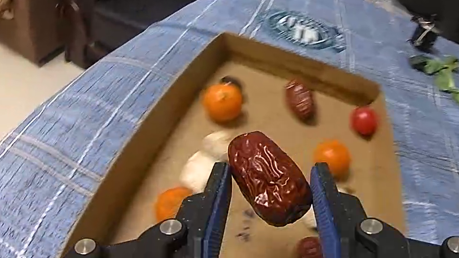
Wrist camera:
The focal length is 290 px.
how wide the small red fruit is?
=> roughly 1.3 inches
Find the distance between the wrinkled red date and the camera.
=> roughly 4.3 inches
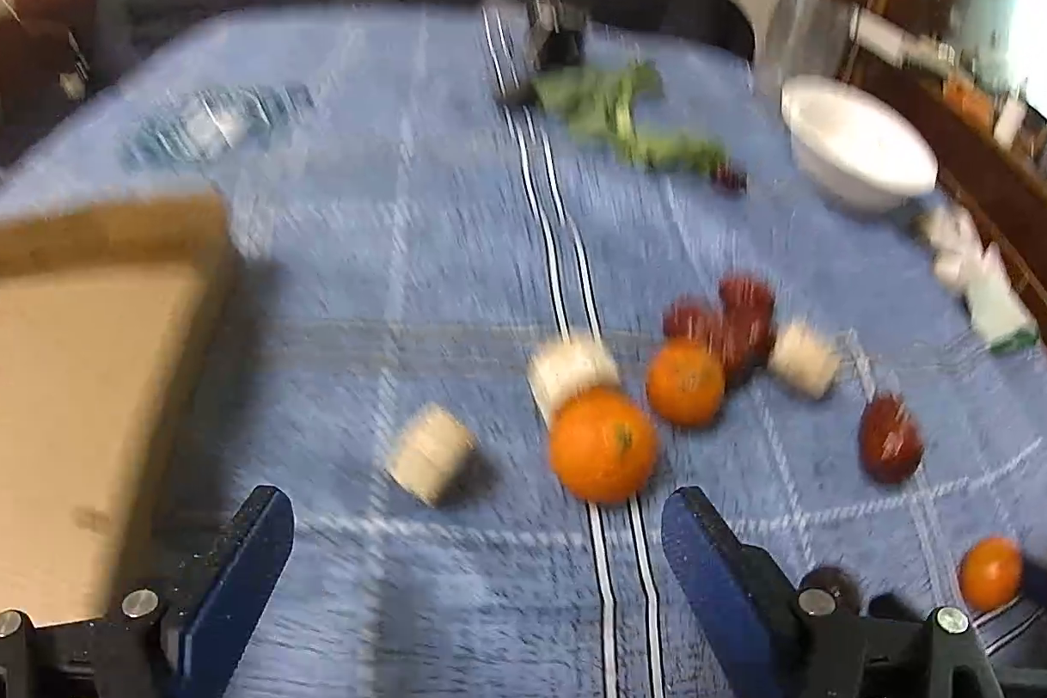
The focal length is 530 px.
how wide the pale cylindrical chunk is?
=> roughly 0.8 inches
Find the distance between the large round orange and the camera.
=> roughly 6.0 inches
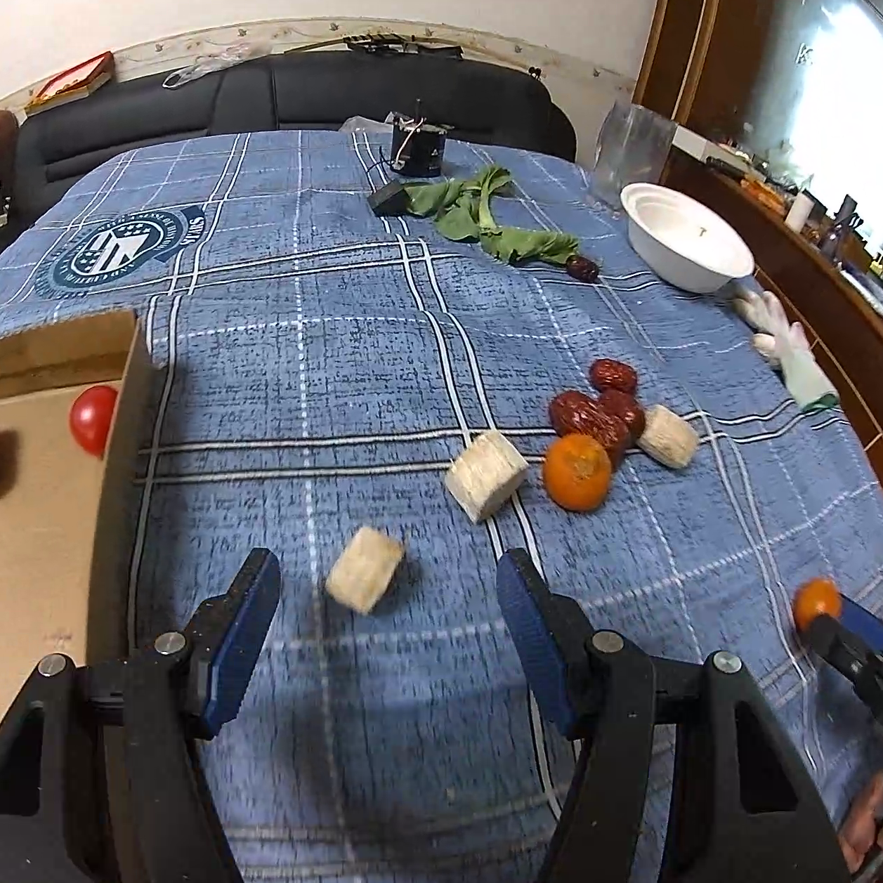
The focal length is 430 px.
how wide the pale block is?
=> roughly 0.7 inches
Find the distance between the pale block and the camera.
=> roughly 5.0 inches
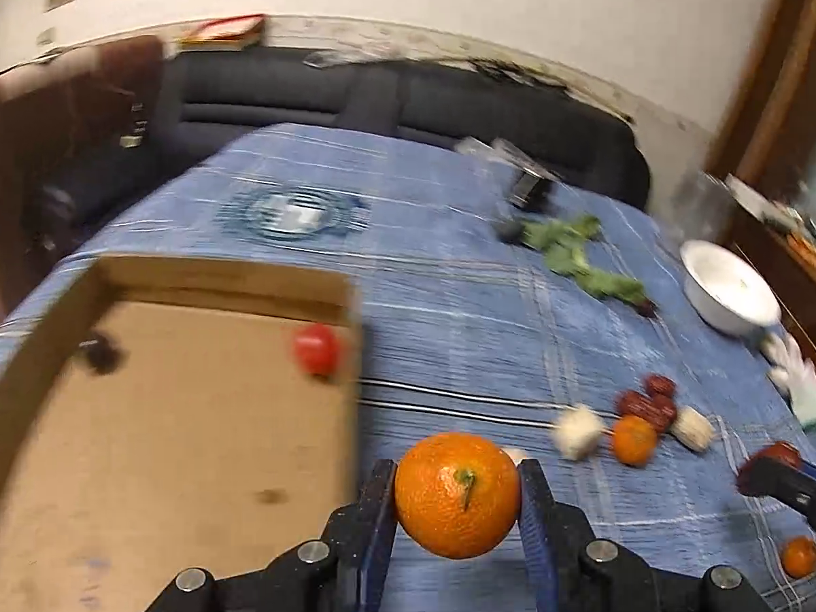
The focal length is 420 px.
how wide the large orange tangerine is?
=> roughly 1.3 inches
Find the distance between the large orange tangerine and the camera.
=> roughly 4.0 inches
